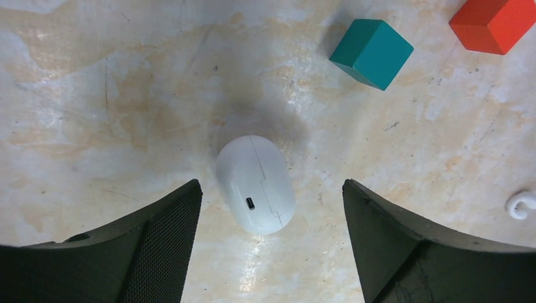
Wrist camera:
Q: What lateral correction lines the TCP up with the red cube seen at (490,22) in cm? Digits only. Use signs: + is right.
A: 11
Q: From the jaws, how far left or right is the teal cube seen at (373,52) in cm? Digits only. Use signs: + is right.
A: 5
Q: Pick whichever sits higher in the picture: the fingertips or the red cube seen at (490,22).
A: the red cube seen at (490,22)
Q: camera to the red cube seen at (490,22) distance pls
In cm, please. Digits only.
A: 14
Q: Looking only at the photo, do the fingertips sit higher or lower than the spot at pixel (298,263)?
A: higher
